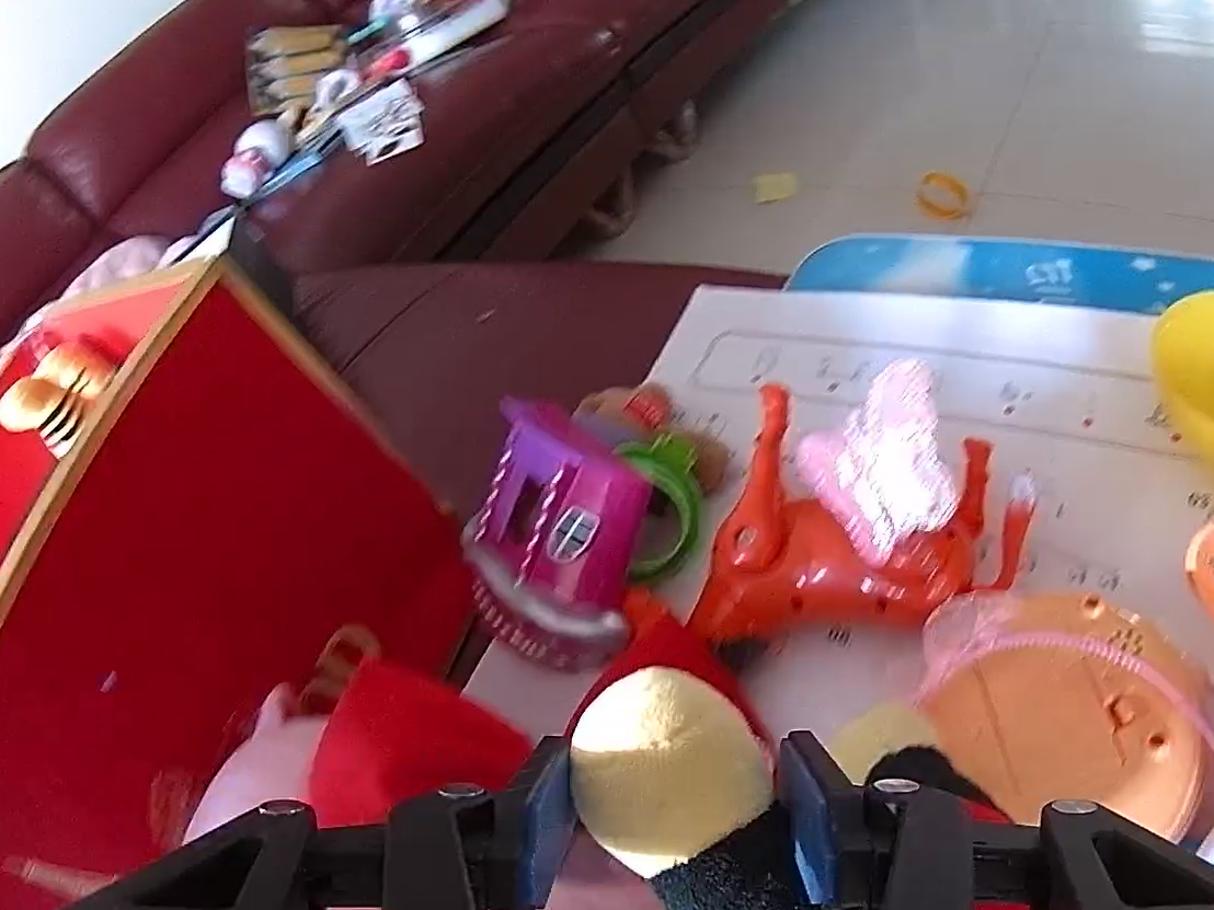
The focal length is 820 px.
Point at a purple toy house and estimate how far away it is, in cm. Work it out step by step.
Position in the image: (550, 539)
Opposite edges: (534, 658), (571, 418)
Apparent span = √((571 − 534)² + (658 − 418)²) = 243 px
Actual span ≈ 10.6 cm
Depth = focal length × actual span ÷ apparent span = 820 × 10.6 ÷ 243 = 35.8 cm
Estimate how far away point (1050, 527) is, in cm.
31.3
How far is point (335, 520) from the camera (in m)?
0.35
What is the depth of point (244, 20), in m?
1.26
